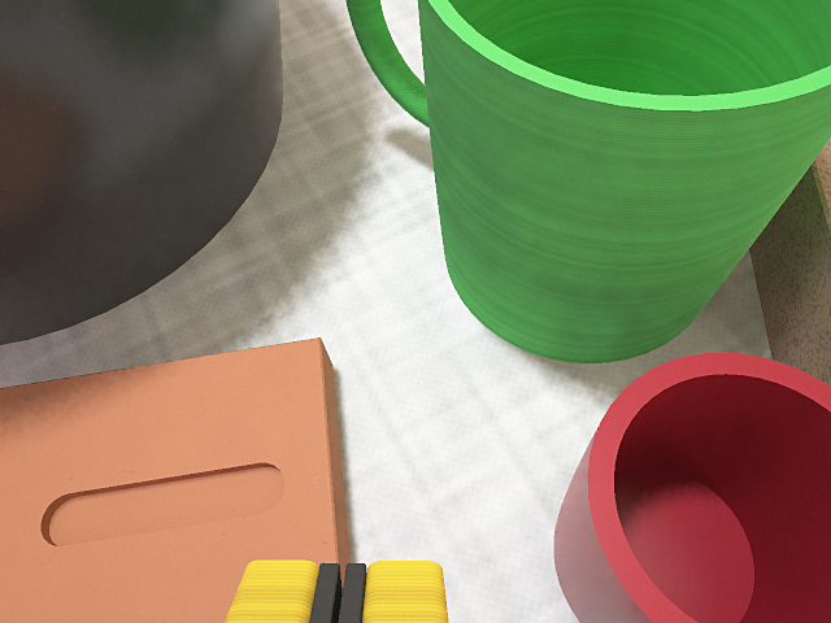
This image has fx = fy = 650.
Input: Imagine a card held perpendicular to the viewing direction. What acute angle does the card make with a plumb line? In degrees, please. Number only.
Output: 61
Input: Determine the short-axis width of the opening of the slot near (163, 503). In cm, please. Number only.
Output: 1.2
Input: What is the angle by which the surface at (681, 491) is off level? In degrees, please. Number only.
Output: 0
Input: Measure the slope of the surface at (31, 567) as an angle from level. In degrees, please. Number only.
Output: 0
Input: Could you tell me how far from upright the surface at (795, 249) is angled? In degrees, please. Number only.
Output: 0
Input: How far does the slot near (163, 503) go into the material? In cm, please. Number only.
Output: 0.3
